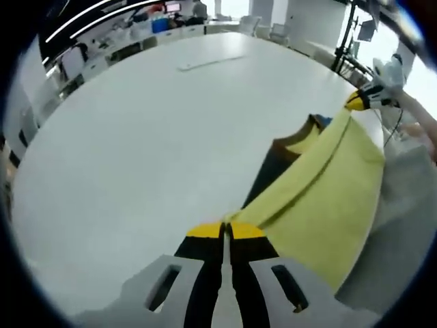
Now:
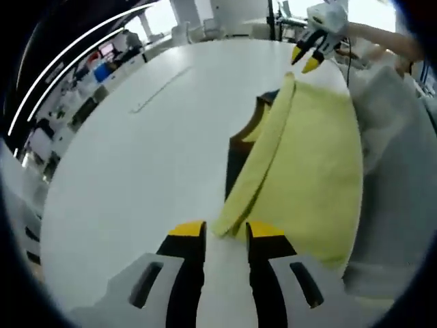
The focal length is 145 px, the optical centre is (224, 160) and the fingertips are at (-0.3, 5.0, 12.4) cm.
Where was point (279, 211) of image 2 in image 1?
[297, 235]
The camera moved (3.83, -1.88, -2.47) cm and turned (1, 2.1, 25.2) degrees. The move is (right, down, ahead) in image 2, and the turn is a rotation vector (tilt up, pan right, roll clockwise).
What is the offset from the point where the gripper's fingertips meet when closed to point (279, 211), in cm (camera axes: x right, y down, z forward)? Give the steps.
In image 1: (297, 235)
Lens distortion: too large to triangulate
Depth by eye ≈ 16.3 cm
Right of the camera ≈ 6.8 cm
Down from the camera ≈ 6.3 cm
From the fingertips = (right, down, depth) - fingertips = (6.8, 6.3, 16.3) - (-0.3, 5.0, 12.4) = (7.1, 1.3, 3.9) cm
Between the fingers? no
